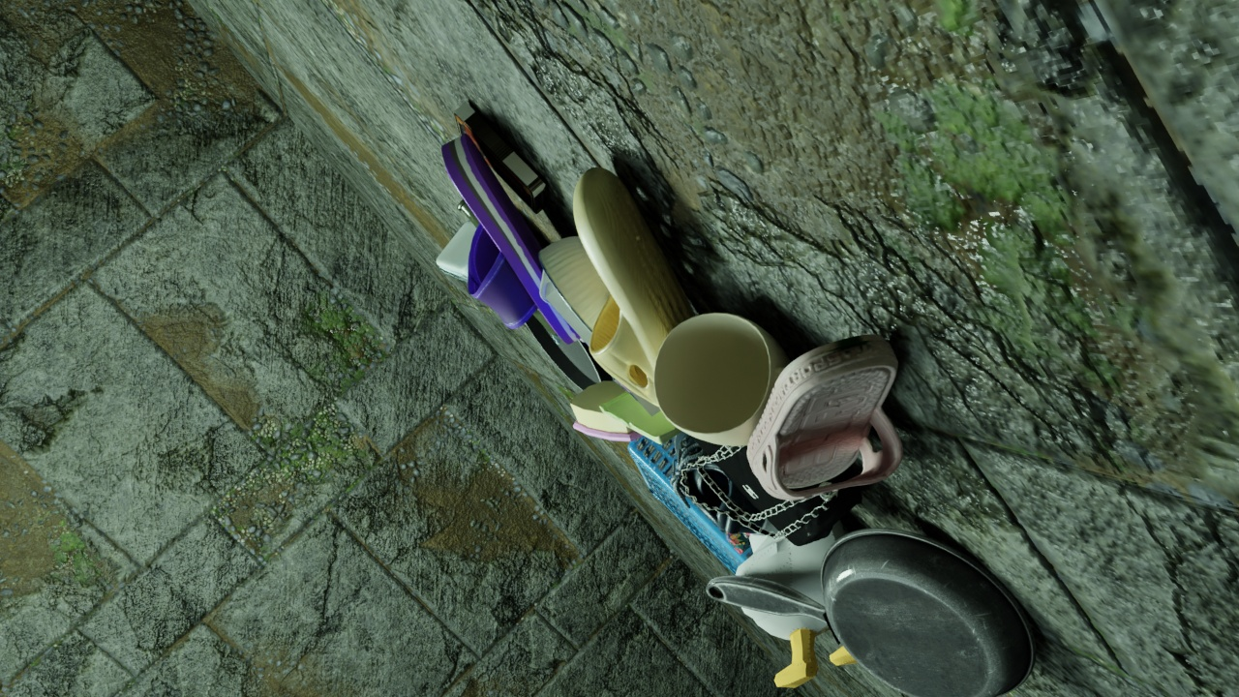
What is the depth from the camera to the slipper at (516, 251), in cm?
96.9
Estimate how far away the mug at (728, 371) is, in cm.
69.2
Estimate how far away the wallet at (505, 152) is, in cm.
93.5
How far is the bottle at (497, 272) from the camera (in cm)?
112.7
